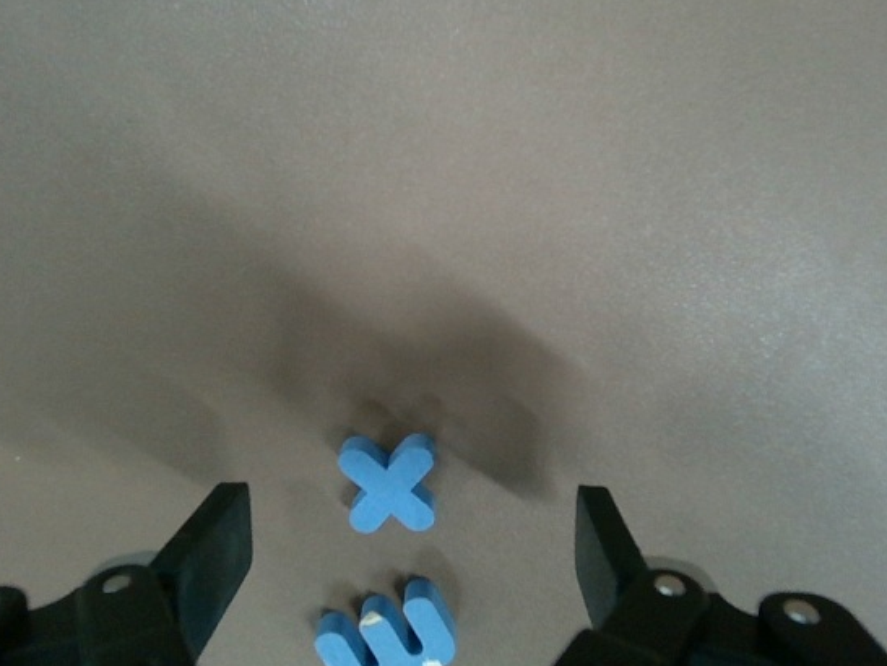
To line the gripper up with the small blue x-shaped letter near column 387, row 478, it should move 0.6 centimetres left and 1.5 centimetres up.
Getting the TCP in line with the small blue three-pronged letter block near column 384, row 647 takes 0.8 centimetres left and 3.6 centimetres down.
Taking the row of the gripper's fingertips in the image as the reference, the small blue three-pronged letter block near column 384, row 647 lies below it.
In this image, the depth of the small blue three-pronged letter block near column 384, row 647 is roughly 17.2 centimetres.
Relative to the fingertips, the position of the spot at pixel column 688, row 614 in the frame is lower.
